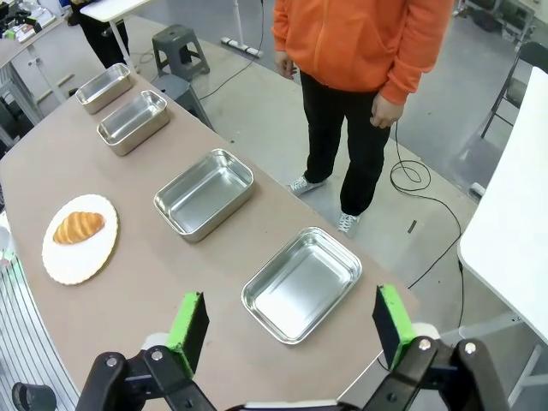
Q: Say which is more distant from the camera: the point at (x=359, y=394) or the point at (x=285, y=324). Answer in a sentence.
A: I think the point at (x=359, y=394).
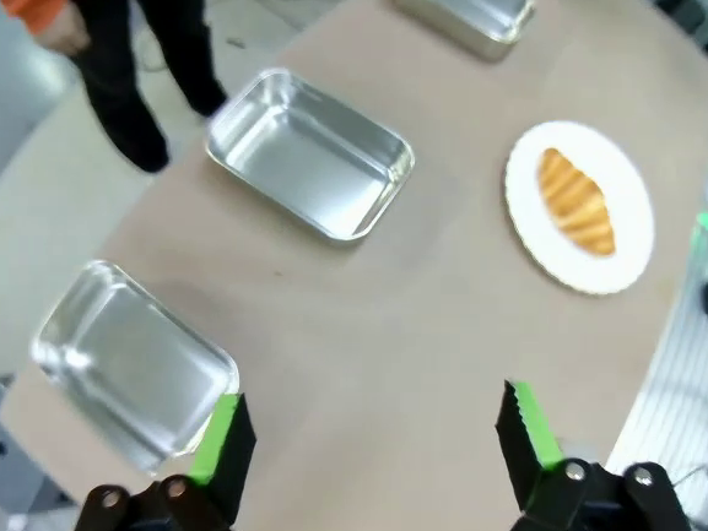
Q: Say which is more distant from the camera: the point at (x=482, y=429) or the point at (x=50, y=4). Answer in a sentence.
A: I think the point at (x=50, y=4).
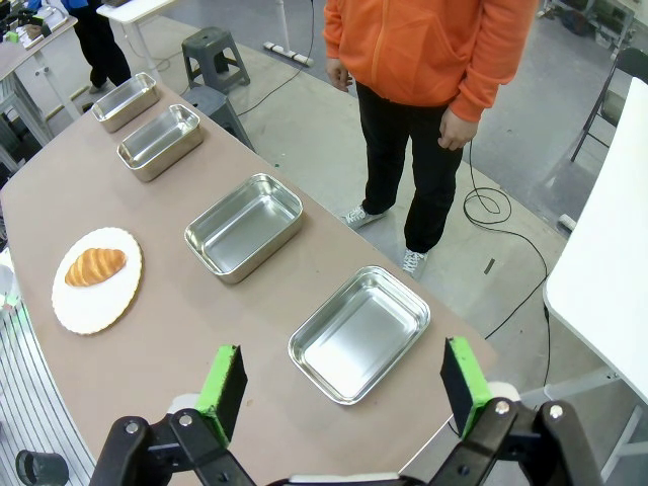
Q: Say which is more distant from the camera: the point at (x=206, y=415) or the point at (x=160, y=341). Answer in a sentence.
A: I think the point at (x=160, y=341).
